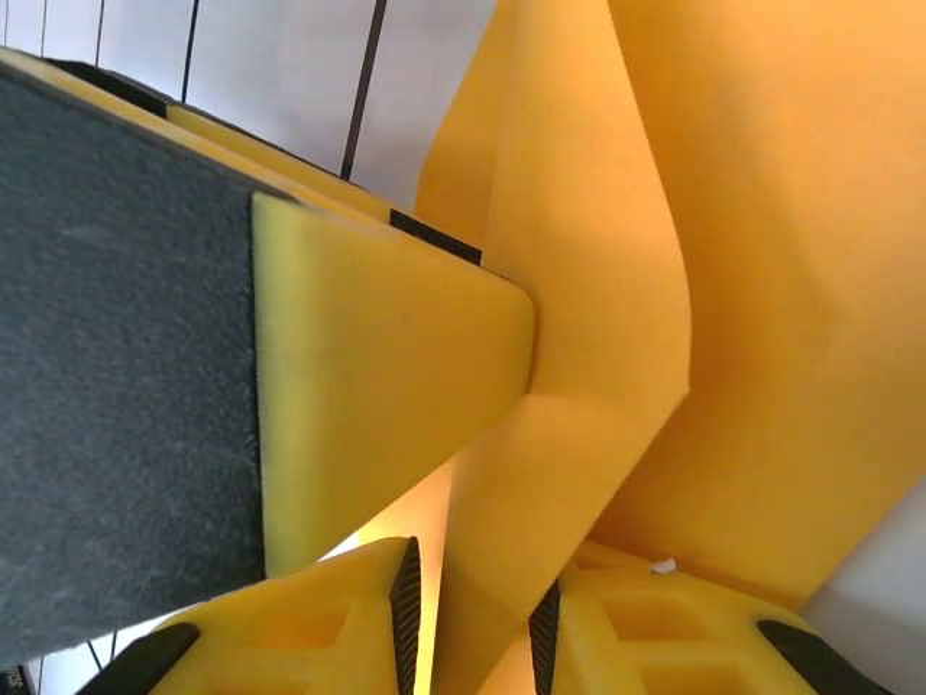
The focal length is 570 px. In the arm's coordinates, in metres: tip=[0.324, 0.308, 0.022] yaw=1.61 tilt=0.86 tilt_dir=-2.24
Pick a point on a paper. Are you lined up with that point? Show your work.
Paper: at (782, 291)
Where the gripper would land if lowered straight down: (475, 564)
Error right in the picture: about 0.046 m
Error up in the picture: about 0.039 m
Picture right, in the arm's axes = (cos(yaw), sin(yaw)) = (cos(1.61), sin(1.61)) = (-0.039, 0.999)
Picture up, in the arm's axes = (-sin(yaw), cos(yaw)) = (-0.999, -0.039)
Move = error right * picture right + error up * picture up = 0.046 * (-0.039, 0.999) + 0.039 * (-0.999, -0.039) = (-0.041, 0.044) m
Target = tip + move = (0.324, 0.308) + (-0.041, 0.044) = (0.283, 0.352) m
Distance to move = sqrt((-0.041)^2 + 0.044^2) = 0.060 m
Lined up (within 0.02 m)? 0.060 >= 0.02, so no
